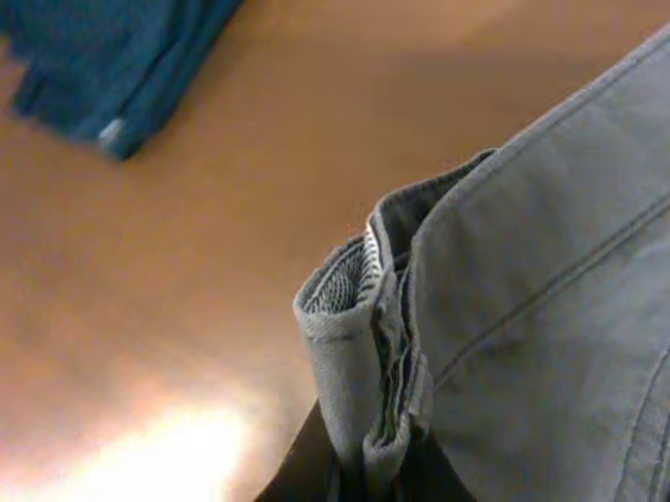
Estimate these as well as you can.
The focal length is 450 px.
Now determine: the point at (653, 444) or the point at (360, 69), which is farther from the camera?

point at (360, 69)

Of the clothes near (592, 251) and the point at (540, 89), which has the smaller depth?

clothes near (592, 251)

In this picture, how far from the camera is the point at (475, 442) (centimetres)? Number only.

21.5

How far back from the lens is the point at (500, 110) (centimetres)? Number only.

24.6

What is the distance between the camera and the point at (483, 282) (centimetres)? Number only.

21.3

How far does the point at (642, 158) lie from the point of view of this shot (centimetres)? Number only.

20.2

